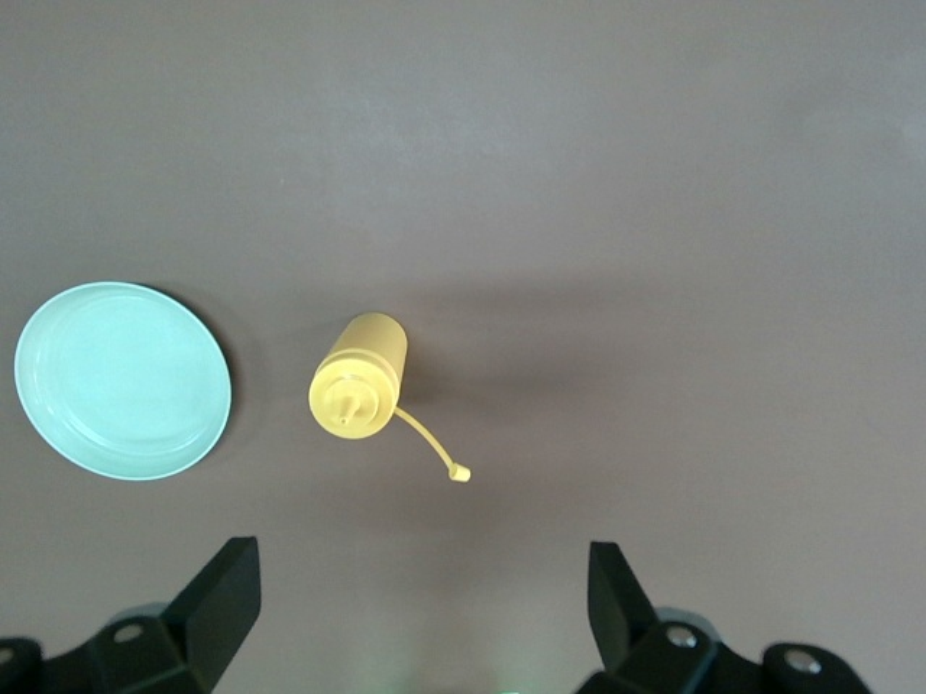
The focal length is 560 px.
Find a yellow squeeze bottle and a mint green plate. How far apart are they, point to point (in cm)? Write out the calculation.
Yellow squeeze bottle: pixel (355, 386), depth ≈ 39.1 cm
Mint green plate: pixel (123, 383), depth ≈ 54.8 cm
Gap across the image ≈ 26.1 cm
Depth gap = 54.8 − 39.1 = 15.7 cm
Distance = √(gap across the image² + depth gap²) = √(26.1² + 15.7²) = 30.5 cm
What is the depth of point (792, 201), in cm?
54.2
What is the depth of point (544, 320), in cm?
55.9
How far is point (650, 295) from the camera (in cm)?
55.8
